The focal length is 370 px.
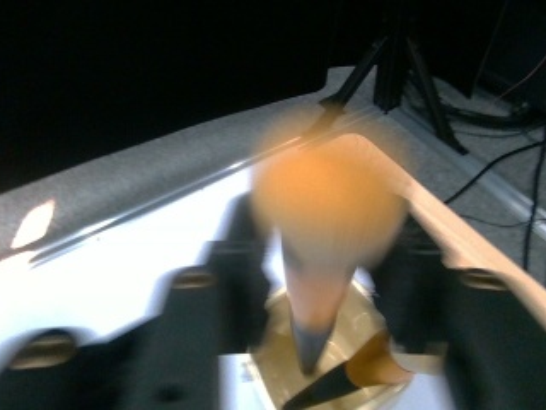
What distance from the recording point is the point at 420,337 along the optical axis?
78 millimetres

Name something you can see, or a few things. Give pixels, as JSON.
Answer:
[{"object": "orange brush", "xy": [328, 195]}]

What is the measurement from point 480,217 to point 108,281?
1078mm

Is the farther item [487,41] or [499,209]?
[499,209]

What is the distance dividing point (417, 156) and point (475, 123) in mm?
279

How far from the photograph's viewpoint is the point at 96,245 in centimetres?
39.6

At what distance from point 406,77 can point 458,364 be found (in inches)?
58.25

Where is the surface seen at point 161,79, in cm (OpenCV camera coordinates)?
(-32.9, -37.0, 109.8)

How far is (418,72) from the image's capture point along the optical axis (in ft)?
4.090

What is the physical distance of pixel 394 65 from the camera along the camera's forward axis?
130.4 centimetres

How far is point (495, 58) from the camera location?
123.9cm

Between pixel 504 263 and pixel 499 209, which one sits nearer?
pixel 504 263

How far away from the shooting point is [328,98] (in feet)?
5.027

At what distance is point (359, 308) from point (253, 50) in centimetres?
107.0

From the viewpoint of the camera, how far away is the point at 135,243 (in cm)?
39.1

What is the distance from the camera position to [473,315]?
6.1 cm

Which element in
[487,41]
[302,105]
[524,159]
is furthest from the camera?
[302,105]

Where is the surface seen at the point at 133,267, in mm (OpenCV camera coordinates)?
(-139, 62, 373)
